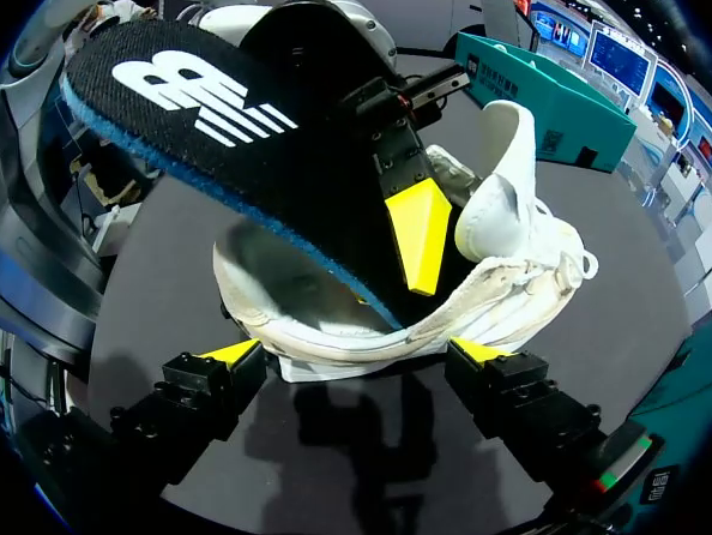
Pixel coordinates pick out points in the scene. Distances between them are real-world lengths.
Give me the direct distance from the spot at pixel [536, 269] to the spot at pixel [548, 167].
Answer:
Just about 33.3cm.
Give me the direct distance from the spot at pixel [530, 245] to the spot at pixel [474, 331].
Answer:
Just about 5.7cm.
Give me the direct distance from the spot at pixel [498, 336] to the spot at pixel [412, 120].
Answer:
Just about 13.9cm.
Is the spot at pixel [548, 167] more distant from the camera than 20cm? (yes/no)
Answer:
yes
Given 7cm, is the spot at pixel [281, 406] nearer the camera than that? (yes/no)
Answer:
no
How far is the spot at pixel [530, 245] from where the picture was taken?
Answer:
Its depth is about 10.6cm.
